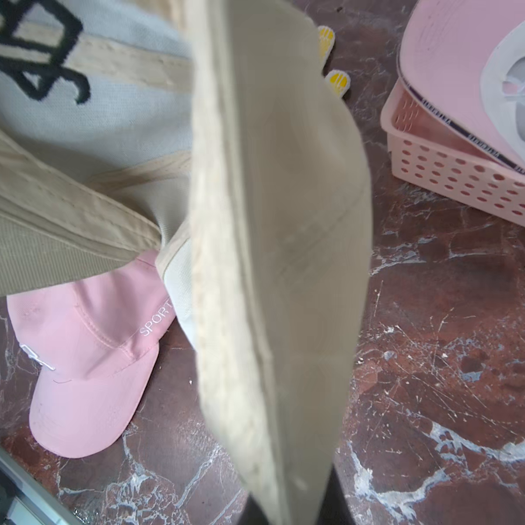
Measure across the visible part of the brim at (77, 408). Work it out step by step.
True size ~ 13.9 cm
Opposite edges: (29, 418), (141, 397)
Apparent size = sqrt((141 - 29)**2 + (418 - 397)**2) = 114 px
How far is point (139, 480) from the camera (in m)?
0.325
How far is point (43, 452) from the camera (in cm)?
36.8
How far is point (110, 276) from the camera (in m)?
0.276
